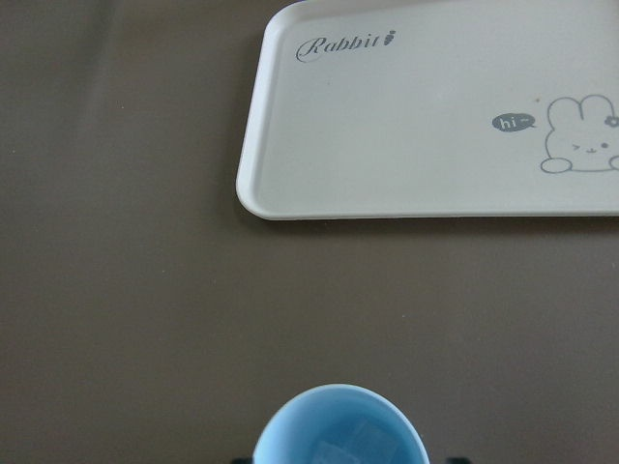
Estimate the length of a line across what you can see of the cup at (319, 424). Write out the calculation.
Real span ≈ 6.2 cm
Endpoints: (268, 424), (410, 424)
Span in the image = 410 − 268 = 142 px
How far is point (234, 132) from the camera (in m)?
0.383
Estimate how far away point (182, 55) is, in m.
0.440
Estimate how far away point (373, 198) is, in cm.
32.5
